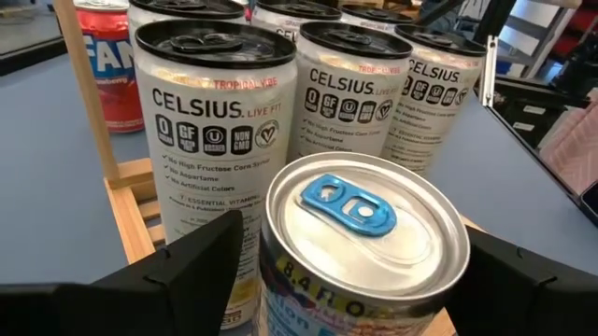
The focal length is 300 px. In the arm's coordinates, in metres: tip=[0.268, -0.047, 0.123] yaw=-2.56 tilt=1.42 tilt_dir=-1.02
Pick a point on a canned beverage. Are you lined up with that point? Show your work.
Canned beverage: pixel (360, 247)
Where the gripper would land if lowered straight down: (329, 224)
Offset right in the image ~ 0.000 m
Offset up in the image ~ -0.030 m
Image right, in the arm's axes = (cos(yaw), sin(yaw)) = (cos(-2.56), sin(-2.56)) = (-0.836, -0.549)
Image up, in the arm's axes = (-sin(yaw), cos(yaw)) = (0.549, -0.836)
Move = offset right * image right + offset up * image up = 0.000 * (-0.836, -0.549) + (-0.030) * (0.549, -0.836) = (-0.016, 0.025) m
Goal = tip + move = (0.268, -0.047) + (-0.016, 0.025) = (0.252, -0.022) m
Distance to move = sqrt((-0.016)**2 + 0.025**2) = 0.030 m
Lined up (within 0.02 m)? 0.030 >= 0.02, so no
